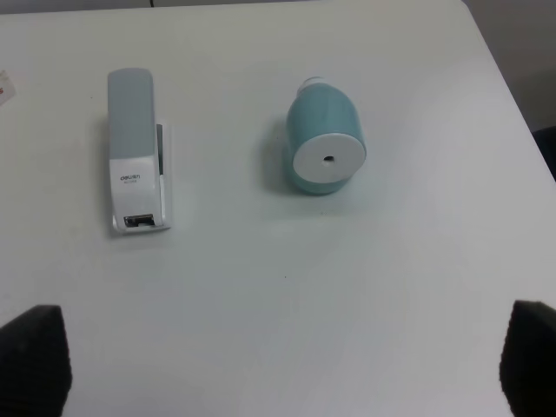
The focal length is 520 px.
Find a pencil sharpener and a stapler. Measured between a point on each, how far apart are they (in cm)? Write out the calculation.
Pencil sharpener: at (324, 148), depth ~ 40.9 cm
Stapler: at (135, 148), depth ~ 42.0 cm
Offset across the image ~ 15.1 cm
Depth offset = 42.0 - 40.9 = 1.1 cm
Distance = sqrt(offset across the image**2 + depth offset**2) = sqrt(15.1**2 + 1.1**2) = 15.1 cm
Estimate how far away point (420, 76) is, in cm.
56.8
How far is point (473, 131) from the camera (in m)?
0.52
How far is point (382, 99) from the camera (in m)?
0.55
